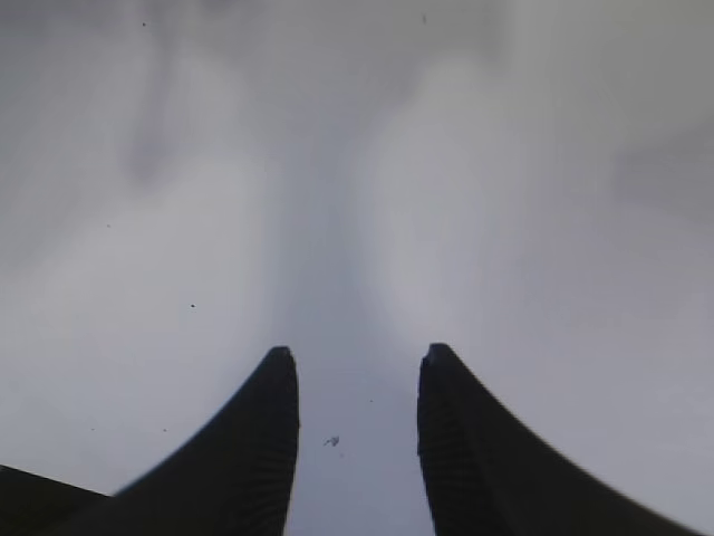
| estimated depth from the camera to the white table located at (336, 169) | 10.8 in |
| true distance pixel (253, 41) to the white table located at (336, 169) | 2.8 in |
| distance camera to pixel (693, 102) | 10.4 in |
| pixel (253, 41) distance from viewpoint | 10.4 in |
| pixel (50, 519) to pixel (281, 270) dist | 8.0 in |
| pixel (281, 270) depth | 11.3 in |
